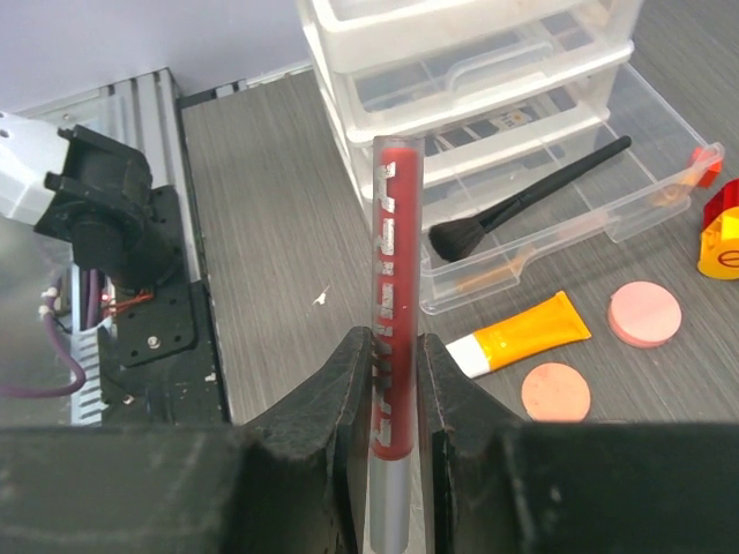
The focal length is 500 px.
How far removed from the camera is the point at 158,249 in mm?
466

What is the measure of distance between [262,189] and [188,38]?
0.871ft

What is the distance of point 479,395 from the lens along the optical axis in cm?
9.3

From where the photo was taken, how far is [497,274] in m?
0.355

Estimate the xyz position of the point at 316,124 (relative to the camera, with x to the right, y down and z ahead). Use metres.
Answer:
(-0.059, -0.175, 0.581)

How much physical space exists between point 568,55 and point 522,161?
0.098 metres

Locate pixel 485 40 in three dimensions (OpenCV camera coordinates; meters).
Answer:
(0.080, -0.162, 0.339)

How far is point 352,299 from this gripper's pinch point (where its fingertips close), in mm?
312

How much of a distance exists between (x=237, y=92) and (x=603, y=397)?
0.536m

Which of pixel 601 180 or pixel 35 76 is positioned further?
pixel 35 76

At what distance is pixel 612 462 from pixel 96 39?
0.748 m

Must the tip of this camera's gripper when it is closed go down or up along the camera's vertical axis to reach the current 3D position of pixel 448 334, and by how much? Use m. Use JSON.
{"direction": "down", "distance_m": 0.030}

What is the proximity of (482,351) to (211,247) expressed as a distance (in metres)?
0.290

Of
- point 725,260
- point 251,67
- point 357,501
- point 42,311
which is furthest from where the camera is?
point 251,67

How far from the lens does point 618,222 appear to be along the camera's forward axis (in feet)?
1.154

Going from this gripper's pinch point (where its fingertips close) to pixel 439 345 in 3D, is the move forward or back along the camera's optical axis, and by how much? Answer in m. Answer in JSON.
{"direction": "back", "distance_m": 0.021}

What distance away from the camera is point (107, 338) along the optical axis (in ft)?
1.535

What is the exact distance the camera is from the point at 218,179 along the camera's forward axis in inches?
22.11

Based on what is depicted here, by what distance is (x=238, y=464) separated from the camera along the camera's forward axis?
36 millimetres

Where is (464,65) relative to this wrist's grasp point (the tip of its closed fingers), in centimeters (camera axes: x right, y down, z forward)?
(5.9, -16.6, 19.3)

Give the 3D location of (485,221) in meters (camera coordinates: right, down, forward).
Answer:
(0.090, -0.043, 0.380)

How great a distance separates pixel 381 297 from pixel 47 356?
1.533 feet

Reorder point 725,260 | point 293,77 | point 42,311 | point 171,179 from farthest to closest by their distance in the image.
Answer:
point 293,77 > point 171,179 > point 42,311 > point 725,260

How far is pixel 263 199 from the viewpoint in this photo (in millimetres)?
537

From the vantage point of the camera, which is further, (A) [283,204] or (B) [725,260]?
(A) [283,204]

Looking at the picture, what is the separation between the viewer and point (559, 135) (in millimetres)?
424
